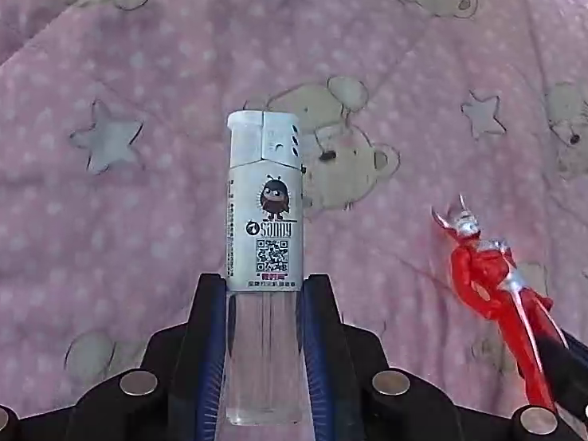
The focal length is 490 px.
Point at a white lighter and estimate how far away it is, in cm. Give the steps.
Location: (264, 178)
Edge pixels: (227, 267), (302, 268)
Apparent span = √((302 - 227)² + (268 - 267)²) = 75 px
True span ≈ 1.9 cm
Distance = focal length · true span / apparent span = 490 · 1.9 / 75 = 12.4 cm
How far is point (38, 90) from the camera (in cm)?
17.7
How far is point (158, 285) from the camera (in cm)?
17.3
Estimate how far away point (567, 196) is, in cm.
23.5
